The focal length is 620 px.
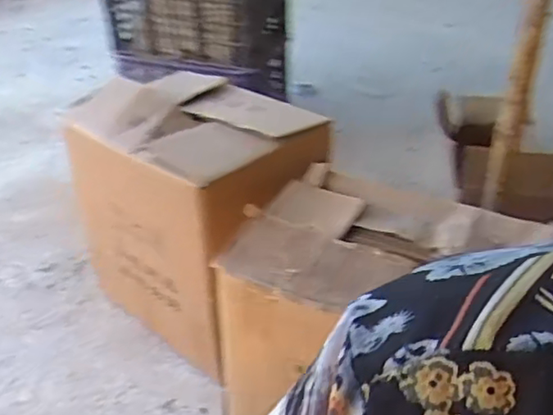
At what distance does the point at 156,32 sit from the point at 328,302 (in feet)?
4.113

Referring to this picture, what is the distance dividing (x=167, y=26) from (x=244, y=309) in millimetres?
1184

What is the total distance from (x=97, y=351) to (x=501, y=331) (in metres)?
1.161

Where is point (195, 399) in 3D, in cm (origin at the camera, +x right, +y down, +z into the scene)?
(-14.6, 34.4, 111.6)

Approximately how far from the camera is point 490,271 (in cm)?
18.1

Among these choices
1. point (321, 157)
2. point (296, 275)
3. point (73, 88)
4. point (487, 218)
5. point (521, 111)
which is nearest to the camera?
point (296, 275)

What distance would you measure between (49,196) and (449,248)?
46.38 inches

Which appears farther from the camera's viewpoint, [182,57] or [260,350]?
[182,57]

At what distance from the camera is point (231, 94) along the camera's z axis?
118.7cm

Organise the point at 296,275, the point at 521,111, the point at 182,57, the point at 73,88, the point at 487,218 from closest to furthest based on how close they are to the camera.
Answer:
the point at 296,275, the point at 487,218, the point at 521,111, the point at 182,57, the point at 73,88

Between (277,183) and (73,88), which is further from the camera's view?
(73,88)

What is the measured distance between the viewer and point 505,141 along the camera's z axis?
1.240 meters

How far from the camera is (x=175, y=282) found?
3.541 ft

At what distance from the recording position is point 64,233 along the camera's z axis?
5.011 ft

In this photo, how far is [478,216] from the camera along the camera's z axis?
0.903 metres

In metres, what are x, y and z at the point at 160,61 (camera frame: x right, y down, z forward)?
(-0.334, -0.420, 1.787)

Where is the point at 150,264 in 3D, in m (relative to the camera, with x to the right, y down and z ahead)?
(-0.225, 0.102, 1.105)

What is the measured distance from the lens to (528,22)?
3.599ft

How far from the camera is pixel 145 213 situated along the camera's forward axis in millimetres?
1070

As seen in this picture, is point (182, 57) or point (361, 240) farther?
point (182, 57)

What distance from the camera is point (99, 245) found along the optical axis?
1209 millimetres

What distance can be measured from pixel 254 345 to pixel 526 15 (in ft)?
2.442

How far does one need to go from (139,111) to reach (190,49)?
2.310 feet
